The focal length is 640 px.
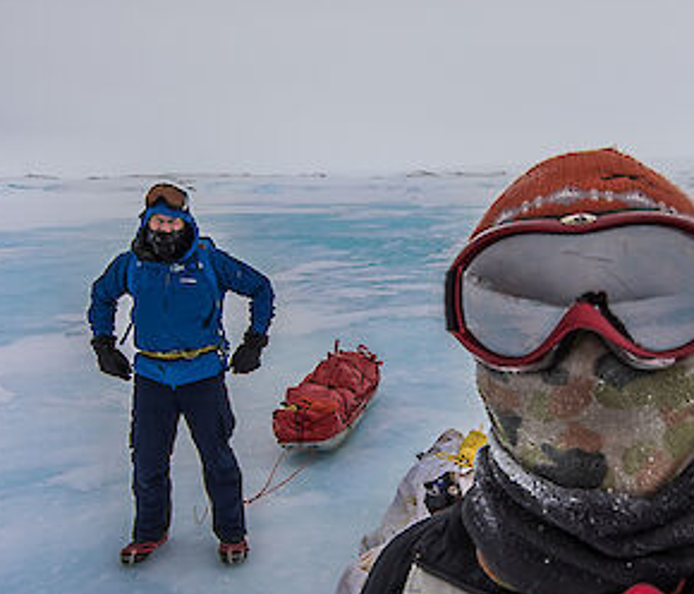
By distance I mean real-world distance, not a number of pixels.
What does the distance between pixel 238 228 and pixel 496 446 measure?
801 inches

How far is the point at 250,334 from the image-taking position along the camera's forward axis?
3.51m

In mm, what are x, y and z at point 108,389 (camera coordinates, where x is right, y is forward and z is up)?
(-1980, 5781, -808)

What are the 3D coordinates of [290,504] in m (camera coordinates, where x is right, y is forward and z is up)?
(-0.31, 3.73, -1.20)

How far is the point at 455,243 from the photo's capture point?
1526 cm

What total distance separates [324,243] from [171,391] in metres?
13.8

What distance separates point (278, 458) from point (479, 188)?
1318 inches

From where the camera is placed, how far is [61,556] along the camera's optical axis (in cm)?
333

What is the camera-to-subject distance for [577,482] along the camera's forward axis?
34.7 inches

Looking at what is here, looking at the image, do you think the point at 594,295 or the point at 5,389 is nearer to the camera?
the point at 594,295

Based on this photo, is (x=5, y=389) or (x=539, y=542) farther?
(x=5, y=389)

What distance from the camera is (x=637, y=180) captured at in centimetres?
102

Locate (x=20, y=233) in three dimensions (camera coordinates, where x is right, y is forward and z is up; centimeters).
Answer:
(-902, 1979, 169)

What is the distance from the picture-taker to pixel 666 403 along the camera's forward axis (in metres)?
0.88

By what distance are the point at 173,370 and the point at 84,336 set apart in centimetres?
490

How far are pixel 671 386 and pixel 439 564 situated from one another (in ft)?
1.44

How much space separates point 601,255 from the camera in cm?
99

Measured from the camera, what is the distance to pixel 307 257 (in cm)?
1427

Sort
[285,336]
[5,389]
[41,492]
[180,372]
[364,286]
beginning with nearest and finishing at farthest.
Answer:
[180,372] → [41,492] → [5,389] → [285,336] → [364,286]

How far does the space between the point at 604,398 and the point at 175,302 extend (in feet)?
7.99

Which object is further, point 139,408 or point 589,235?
point 139,408

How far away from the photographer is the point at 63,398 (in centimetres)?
565

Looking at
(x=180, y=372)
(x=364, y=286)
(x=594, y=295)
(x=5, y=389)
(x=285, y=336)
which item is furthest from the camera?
(x=364, y=286)
